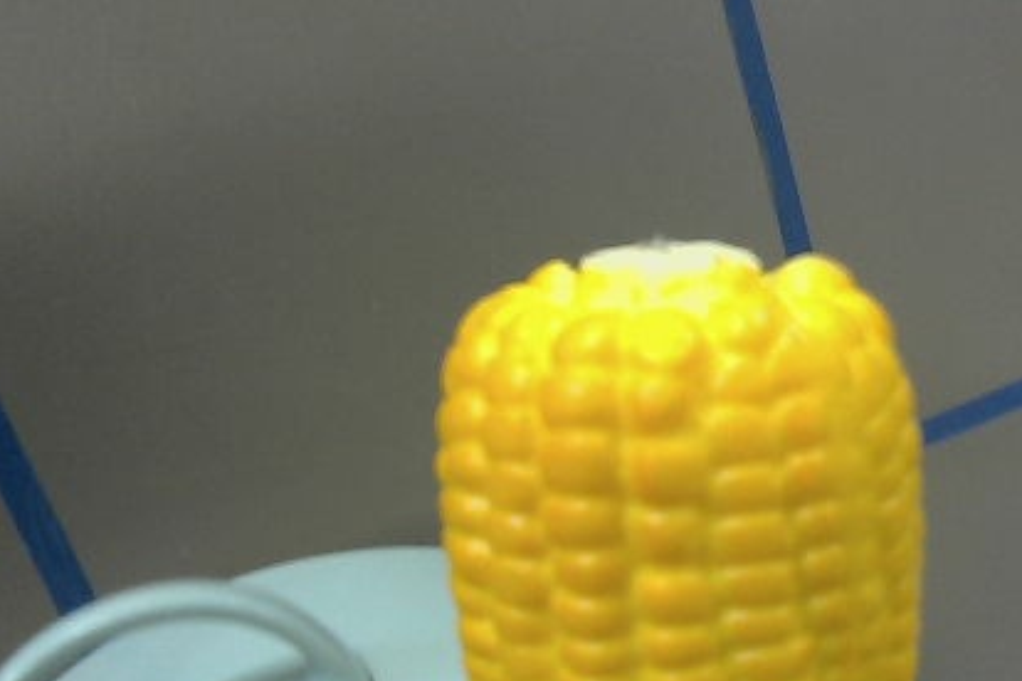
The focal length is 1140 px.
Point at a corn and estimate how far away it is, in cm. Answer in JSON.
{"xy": [680, 457], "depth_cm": 9.3}
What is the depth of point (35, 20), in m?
0.28
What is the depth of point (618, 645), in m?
0.10
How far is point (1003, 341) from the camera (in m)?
0.41
